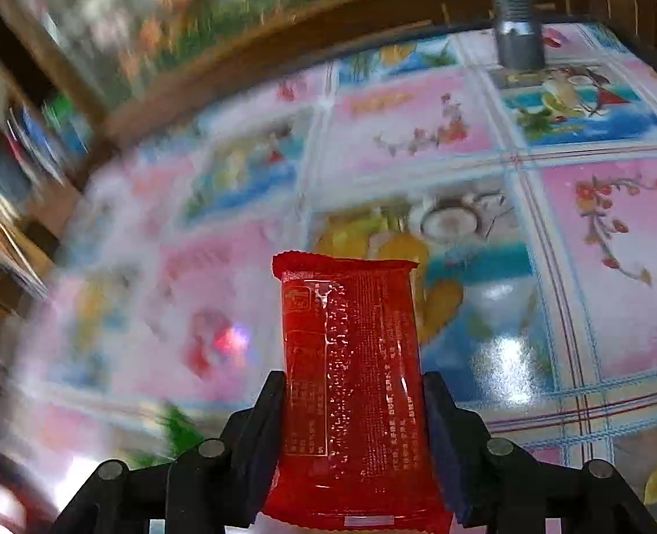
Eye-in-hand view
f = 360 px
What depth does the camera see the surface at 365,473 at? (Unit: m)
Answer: 0.091 meters from the camera.
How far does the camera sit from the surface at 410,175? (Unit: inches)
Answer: It's 8.6 inches away.
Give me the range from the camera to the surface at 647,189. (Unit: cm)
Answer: The depth is 13.9 centimeters.
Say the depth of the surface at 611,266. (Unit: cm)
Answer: It's roughly 13.0 centimeters from the lens.
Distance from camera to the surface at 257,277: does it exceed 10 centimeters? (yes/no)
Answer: Yes
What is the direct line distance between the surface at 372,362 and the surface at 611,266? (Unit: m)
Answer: About 0.126 meters apart.
